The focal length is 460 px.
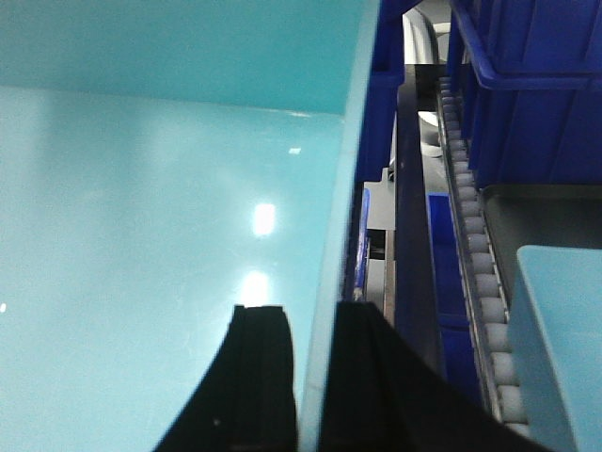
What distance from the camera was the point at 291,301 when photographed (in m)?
0.211

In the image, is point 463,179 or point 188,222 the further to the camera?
point 463,179

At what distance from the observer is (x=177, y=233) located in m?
0.211

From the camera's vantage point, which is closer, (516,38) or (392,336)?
(392,336)

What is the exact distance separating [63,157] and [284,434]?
0.643 ft

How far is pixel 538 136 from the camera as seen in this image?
591mm

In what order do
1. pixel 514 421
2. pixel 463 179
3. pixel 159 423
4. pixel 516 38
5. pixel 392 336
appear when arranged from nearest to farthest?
pixel 392 336 < pixel 159 423 < pixel 514 421 < pixel 516 38 < pixel 463 179

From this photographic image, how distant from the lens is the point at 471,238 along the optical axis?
588mm

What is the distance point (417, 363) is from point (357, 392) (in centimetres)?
1.3

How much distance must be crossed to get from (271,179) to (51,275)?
106mm

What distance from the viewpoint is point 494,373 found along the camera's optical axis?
44.2 centimetres

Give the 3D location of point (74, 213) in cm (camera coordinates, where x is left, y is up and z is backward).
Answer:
(10.4, -0.1, -21.6)

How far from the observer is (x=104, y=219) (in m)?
0.214

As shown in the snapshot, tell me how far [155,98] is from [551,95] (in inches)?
19.64

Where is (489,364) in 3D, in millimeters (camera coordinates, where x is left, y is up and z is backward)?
(-182, -148, -450)

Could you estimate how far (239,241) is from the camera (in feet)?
0.695

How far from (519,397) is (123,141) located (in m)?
0.388

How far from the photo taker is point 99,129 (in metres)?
0.229

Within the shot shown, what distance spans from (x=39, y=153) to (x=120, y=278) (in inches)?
3.00

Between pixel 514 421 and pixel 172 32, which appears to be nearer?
pixel 172 32

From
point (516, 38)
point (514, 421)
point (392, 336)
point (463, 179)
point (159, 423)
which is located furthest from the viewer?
point (463, 179)

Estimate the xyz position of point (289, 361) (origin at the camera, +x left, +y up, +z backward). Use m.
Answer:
(0.002, -0.030, -0.093)

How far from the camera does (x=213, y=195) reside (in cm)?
21.6
